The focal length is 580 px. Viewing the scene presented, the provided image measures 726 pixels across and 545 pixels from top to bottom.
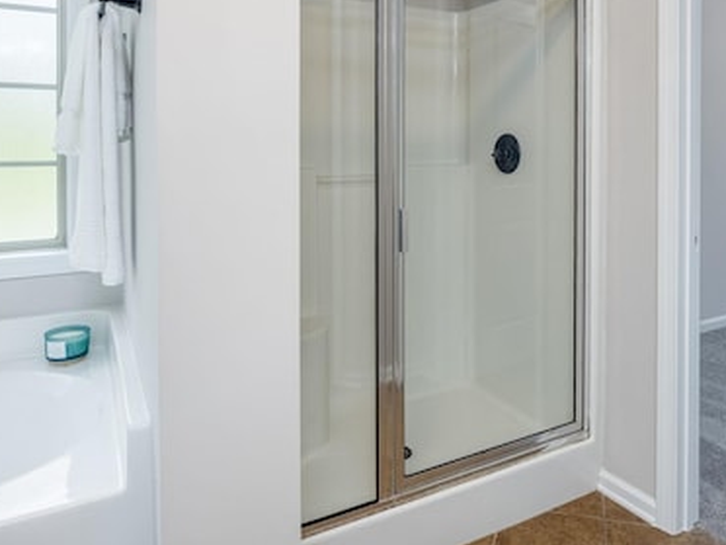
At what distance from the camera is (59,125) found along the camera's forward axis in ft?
6.35

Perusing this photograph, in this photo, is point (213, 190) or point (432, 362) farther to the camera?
point (432, 362)

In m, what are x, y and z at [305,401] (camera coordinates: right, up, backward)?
(-0.17, -0.39, -1.89)

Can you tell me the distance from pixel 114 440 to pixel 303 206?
825 mm

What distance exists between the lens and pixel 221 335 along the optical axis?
1.36 m

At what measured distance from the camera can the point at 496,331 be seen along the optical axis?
2458 mm

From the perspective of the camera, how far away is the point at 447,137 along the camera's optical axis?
2.25m

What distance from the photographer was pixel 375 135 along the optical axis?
181 cm

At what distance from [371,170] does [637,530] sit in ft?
5.00

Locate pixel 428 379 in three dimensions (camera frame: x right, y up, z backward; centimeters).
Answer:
(26, -40, -222)

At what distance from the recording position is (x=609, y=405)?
2.16 m

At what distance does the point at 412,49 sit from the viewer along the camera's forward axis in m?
1.99

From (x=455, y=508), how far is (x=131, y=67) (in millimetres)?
1758

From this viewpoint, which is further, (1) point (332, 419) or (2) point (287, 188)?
(1) point (332, 419)

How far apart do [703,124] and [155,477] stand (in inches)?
156

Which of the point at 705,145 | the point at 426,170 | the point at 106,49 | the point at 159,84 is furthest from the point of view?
the point at 705,145

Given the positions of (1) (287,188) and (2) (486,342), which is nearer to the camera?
(1) (287,188)

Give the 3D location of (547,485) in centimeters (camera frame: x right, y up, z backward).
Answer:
(68, -77, -213)

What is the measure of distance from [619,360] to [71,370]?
6.46ft

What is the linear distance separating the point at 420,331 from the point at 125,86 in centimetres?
128

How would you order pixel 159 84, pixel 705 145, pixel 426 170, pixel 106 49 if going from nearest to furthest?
pixel 159 84 → pixel 106 49 → pixel 426 170 → pixel 705 145

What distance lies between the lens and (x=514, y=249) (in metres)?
2.39

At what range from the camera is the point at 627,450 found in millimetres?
2103
